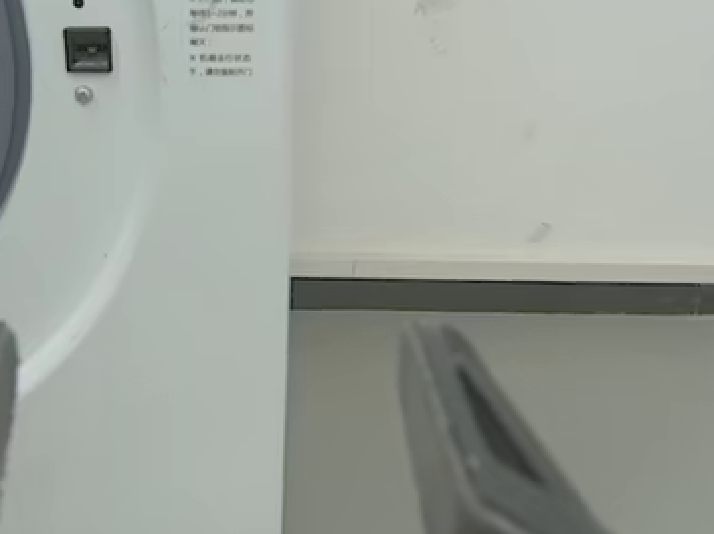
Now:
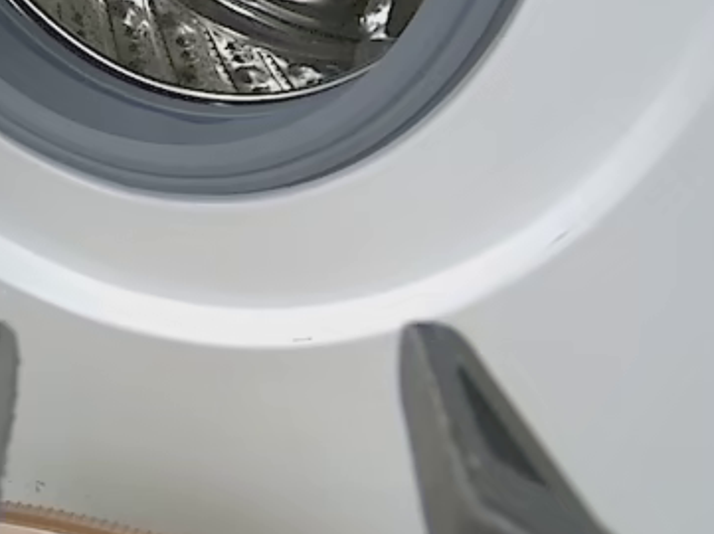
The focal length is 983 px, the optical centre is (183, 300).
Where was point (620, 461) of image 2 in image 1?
[156, 513]
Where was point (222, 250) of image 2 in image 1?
out of view
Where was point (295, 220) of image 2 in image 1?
out of view
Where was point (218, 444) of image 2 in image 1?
out of view
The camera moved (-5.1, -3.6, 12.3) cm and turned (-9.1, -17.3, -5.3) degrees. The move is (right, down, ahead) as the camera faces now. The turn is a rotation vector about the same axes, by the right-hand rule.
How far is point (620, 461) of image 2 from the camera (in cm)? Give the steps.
In image 1: (156, 513)
Lens distortion: small
Without the rotation = (156, 513) rotated by (9.1, 17.3, 5.3) degrees = (444, 368)
Parallax in x = 444 - 620 = -176 px
Pixels from centre = 444 - 183 = 261 px
Depth = (focal length × move right - pixels from centre × move ahead) / parallax = (983 × (-5.1) - 261 × 12.3) / (-176) = (-5013.3 - 3210.3) / (-176) = -8223.6 / (-176) = 46.7 cm
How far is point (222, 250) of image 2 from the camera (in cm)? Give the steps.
In image 1: out of view, so can't triangulate
Depth by eye ≈ 49.7 cm
